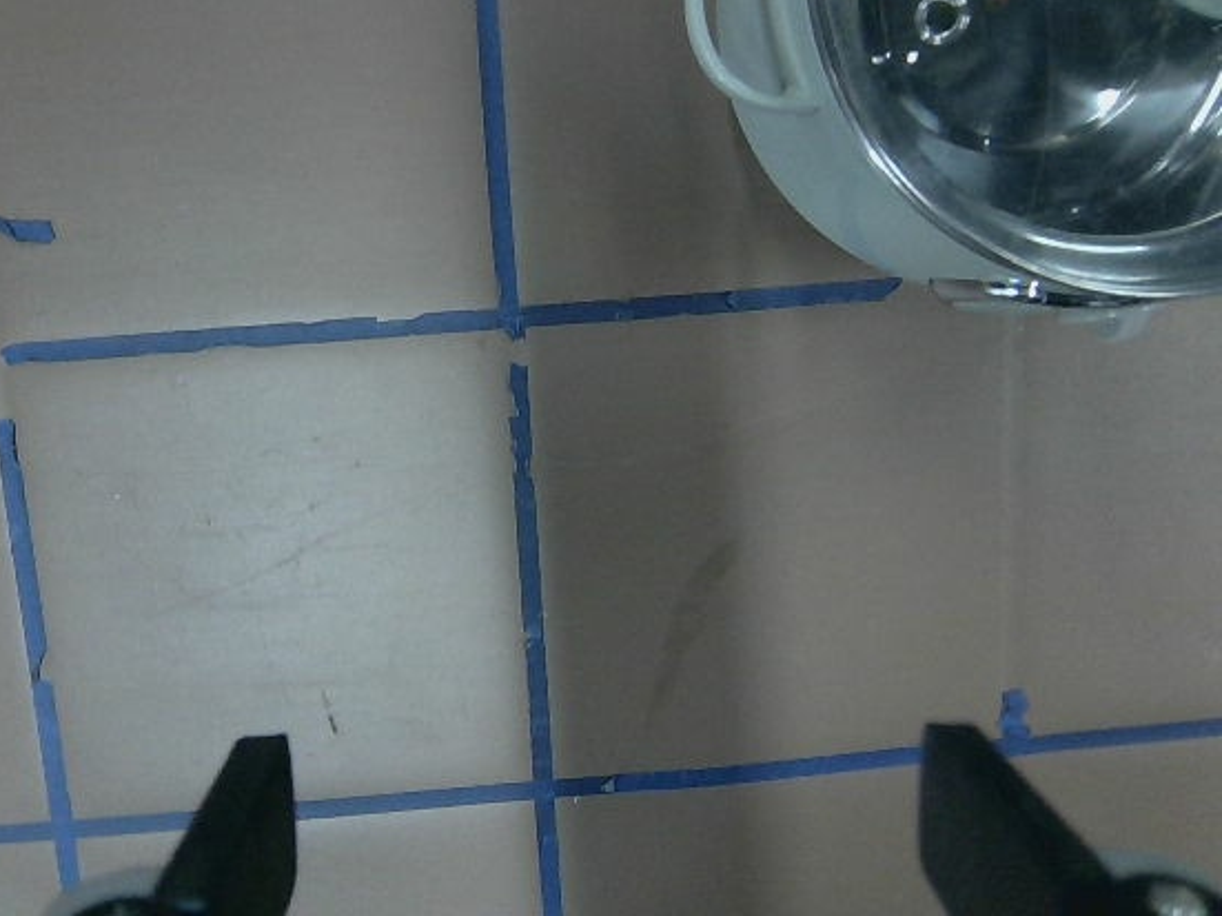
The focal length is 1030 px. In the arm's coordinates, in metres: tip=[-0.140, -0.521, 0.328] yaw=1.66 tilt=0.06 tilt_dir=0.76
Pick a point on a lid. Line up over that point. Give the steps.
Lid: pixel (1027, 74)
Spot straight below the gripper: (520, 405)
Error right in the picture ≈ 0.209 m
Error up in the picture ≈ 0.144 m
Picture right, in the arm's axes = (cos(yaw), sin(yaw)) = (cos(1.66), sin(1.66)) = (-0.089, 0.996)
Picture up, in the arm's axes = (-sin(yaw), cos(yaw)) = (-0.996, -0.089)
Move = error right · picture right + error up · picture up = 0.209 · (-0.089, 0.996) + 0.144 · (-0.996, -0.089) = (-0.162, 0.195) m
Goal = tip + move = (-0.140, -0.521) + (-0.162, 0.195) = (-0.302, -0.326) m
Distance to move = √((-0.162)² + 0.195²) = 0.254 m
Already lined up (within 0.02 m)? 0.254 ≥ 0.02, so no
